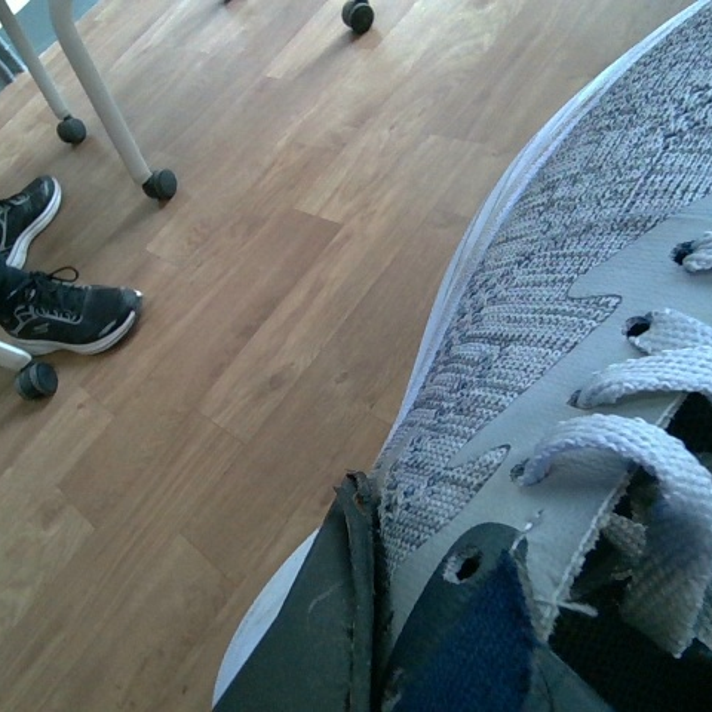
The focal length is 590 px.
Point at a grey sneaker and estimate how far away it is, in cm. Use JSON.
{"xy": [14, 221], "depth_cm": 107.6}
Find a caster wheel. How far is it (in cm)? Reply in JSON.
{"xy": [37, 381], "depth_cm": 88.1}
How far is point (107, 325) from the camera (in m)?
0.86
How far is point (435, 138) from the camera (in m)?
0.88
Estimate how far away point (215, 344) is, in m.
0.82
